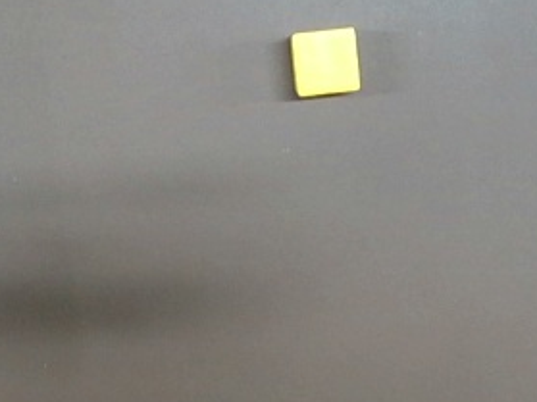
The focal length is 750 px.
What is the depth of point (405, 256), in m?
0.668
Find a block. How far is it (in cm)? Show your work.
Pixel: (324, 56)
Edges: (292, 66), (357, 59)
Apparent size = √((357 - 292)² + (66 - 59)²) = 65 px
True size ≈ 5.2 cm
Distance from the camera = focal length × true size / apparent size = 750 × 5.2 / 65 = 60.0 cm
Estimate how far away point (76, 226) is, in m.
0.670
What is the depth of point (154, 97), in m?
0.647
